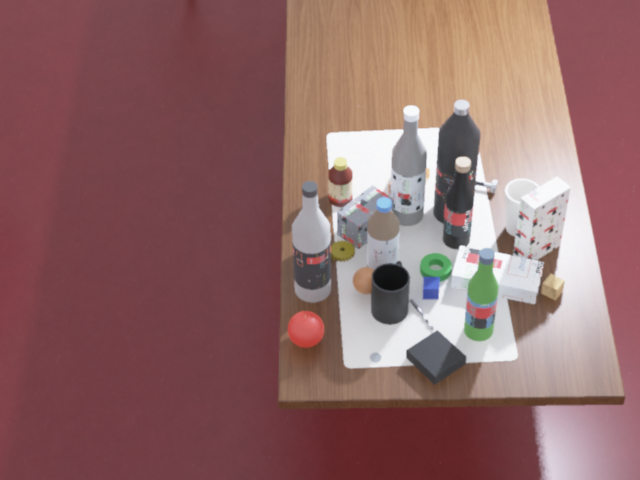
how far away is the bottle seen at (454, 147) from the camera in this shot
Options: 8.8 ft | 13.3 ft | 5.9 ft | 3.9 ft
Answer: 8.8 ft
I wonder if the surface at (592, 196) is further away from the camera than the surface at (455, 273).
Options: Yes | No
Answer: Yes
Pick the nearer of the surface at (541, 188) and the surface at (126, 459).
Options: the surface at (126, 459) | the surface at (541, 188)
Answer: the surface at (541, 188)
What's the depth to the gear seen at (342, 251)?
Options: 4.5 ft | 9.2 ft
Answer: 9.2 ft
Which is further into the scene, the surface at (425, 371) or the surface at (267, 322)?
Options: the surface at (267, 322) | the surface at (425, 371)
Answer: the surface at (267, 322)
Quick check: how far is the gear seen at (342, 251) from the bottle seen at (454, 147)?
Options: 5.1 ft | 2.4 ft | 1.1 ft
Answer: 1.1 ft
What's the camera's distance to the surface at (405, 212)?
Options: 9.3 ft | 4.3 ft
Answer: 9.3 ft
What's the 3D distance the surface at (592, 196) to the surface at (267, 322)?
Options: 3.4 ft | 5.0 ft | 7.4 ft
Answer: 3.4 ft
